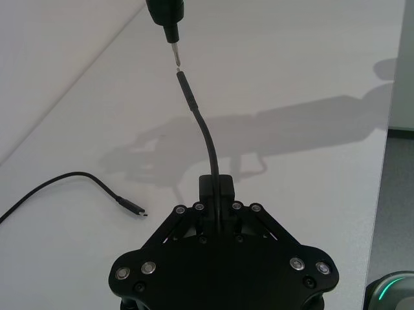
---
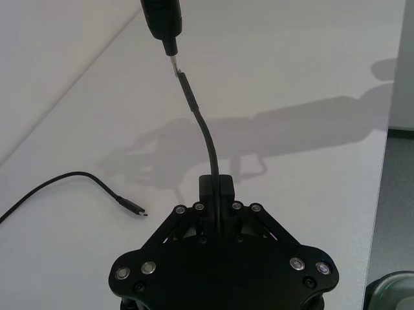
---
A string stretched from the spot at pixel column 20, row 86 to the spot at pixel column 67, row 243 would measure 32 cm.
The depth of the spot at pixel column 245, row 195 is 25 cm.
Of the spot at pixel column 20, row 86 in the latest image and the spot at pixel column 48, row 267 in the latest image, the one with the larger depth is the spot at pixel column 20, row 86 in the latest image.
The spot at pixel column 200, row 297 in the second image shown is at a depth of 9 cm.
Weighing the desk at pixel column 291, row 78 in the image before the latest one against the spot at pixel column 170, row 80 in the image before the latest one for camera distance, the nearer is the desk at pixel column 291, row 78 in the image before the latest one.
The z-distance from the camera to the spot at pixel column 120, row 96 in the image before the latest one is 42 cm.
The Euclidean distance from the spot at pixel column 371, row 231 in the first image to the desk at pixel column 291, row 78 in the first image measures 22 cm.
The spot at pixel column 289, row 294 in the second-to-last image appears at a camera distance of 9 cm.
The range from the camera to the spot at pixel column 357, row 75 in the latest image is 32 cm.
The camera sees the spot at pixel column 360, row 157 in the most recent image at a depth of 25 cm.
